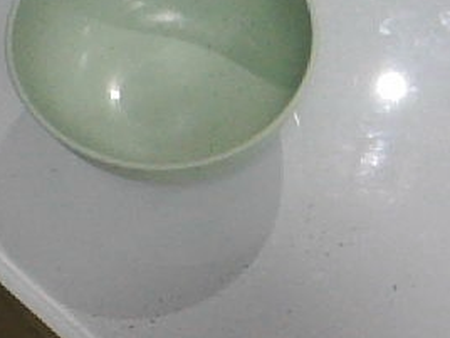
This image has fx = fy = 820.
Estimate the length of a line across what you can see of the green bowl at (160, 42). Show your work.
Actual span ≈ 13.0 cm
Opposite edges: (7, 42), (311, 42)
Span in the image = 311 - 7 = 304 px
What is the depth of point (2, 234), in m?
0.383
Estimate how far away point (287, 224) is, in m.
0.390
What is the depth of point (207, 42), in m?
0.428
